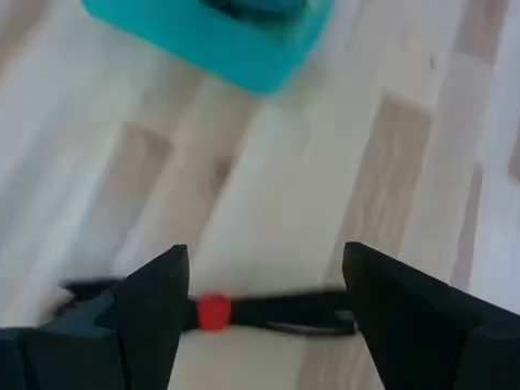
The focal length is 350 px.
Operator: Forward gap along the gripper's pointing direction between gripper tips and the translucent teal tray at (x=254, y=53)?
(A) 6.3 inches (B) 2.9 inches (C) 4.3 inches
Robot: (A) 6.3 inches
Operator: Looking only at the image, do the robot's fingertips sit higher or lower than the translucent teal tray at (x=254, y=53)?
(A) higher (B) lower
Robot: (B) lower
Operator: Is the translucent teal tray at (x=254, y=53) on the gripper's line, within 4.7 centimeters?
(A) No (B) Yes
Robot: (A) No
